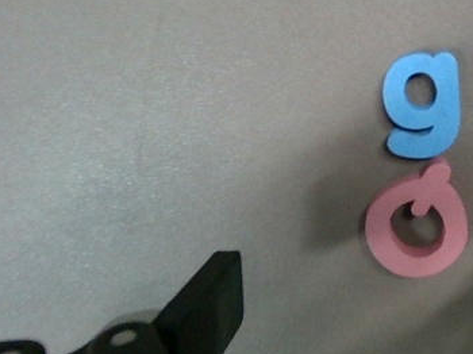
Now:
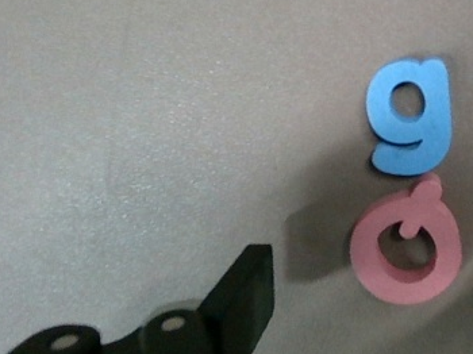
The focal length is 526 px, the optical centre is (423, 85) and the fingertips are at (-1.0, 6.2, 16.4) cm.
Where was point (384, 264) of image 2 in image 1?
[395, 240]
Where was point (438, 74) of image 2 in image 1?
[449, 66]
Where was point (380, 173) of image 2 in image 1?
[394, 156]
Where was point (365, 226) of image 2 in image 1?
[379, 205]
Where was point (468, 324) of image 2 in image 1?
out of view
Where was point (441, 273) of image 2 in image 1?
[449, 249]
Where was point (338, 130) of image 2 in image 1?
[355, 117]
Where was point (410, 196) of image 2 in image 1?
[421, 178]
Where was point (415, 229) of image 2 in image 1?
[426, 207]
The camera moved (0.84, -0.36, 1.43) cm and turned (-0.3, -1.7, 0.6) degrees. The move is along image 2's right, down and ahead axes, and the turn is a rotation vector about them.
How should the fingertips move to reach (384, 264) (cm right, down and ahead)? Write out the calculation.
Same point in image 1: (395, 240)
Lens distortion: small
Corrected for the turn = (395, 240) rotated by (0.3, 1.7, -0.6) degrees = (412, 237)
Disparity in x = 412 − 384 = 28 px
Pixels from centre = 412 − 423 = -11 px
Depth = (focal length × move right − pixels from centre × move ahead) ÷ disparity = (526 × 0.84 − (-11) × 1.43) ÷ 28 = (441.84 − (-15.73)) ÷ 28 = 457.57 ÷ 28 = 16.3 cm
Right of the camera = (x − centre x) × depth ÷ focal length = (384 − 423) × 16.3 ÷ 526 = -1.2 cm
Down from the camera = (y − centre y) × depth ÷ focal length = (264 − 85) × 16.3 ÷ 526 = 5.5 cm
From the fingertips = (right, down, depth) − fingertips = (-1.2, 5.5, 16.3) − (-1.0, 6.2, 16.4) = (-0.2, -0.7, -0.1) cm
Between the fingers? yes
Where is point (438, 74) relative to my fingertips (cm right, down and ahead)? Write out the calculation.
Same point in image 1: (449, 66)
Lens distortion: small
Corrected for the turn = (449, 66) rotated by (0.3, 1.7, -0.6) degrees = (464, 63)
Disparity in x = 464 − 438 = 26 px
Pixels from centre = 464 − 423 = 41 px
Depth = (focal length × move right − pixels from centre × move ahead) ÷ disparity = (526 × 0.84 − 41 × 1.43) ÷ 26 = (441.84 − 58.63) ÷ 26 = 383.21 ÷ 26 = 14.7 cm
Right of the camera = (x − centre x) × depth ÷ focal length = (438 − 423) × 14.7 ÷ 526 = 0.4 cm
Down from the camera = (y − centre y) × depth ÷ focal length = (74 − 85) × 14.7 ÷ 526 = -0.3 cm
From the fingertips = (right, down, depth) − fingertips = (0.4, -0.3, 14.7) − (-1.0, 6.2, 16.4) = (1.4, -6.5, -1.7) cm
Between the fingers? no
